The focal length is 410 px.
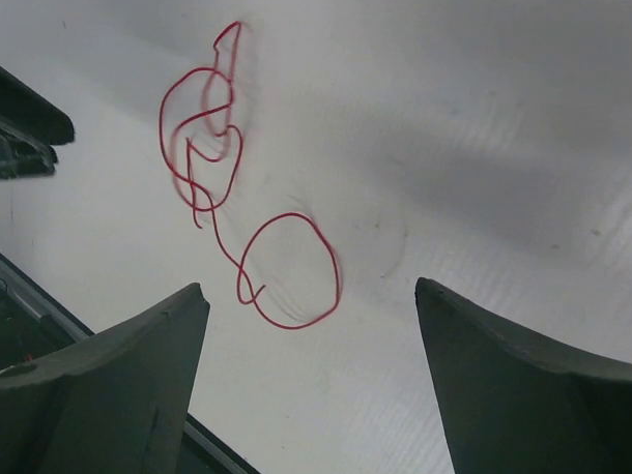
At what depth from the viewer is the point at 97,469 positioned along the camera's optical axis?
75mm

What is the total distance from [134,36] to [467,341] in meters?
0.30

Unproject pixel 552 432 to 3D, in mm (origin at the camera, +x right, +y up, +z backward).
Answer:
(39, -32, -66)

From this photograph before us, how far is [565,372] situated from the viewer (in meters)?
0.07

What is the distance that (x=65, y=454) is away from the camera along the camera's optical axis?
0.07m

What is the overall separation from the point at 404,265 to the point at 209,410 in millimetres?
219

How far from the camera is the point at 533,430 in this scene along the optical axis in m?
0.07

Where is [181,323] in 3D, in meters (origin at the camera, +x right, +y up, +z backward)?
(-0.040, -0.026, -0.119)

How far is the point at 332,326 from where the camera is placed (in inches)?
9.95

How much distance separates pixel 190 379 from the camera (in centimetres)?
12.8

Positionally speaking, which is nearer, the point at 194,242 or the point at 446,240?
the point at 446,240

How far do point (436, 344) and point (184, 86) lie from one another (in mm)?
236

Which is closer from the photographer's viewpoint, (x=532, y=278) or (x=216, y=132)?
(x=532, y=278)

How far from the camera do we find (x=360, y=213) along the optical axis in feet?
0.75

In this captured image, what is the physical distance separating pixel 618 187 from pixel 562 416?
5.63 inches

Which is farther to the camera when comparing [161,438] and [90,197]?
[90,197]

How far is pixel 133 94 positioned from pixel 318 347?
0.23 m

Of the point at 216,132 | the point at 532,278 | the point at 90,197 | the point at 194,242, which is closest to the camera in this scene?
the point at 532,278

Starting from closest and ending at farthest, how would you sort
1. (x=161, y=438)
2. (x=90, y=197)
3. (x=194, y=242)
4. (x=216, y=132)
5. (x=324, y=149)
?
(x=161, y=438) < (x=324, y=149) < (x=216, y=132) < (x=194, y=242) < (x=90, y=197)

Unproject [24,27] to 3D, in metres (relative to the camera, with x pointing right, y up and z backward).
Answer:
(-0.254, 0.183, -0.351)

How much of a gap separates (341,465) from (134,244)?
0.23 meters

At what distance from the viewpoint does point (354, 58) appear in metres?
0.21

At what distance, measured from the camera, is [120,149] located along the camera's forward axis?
0.32 metres
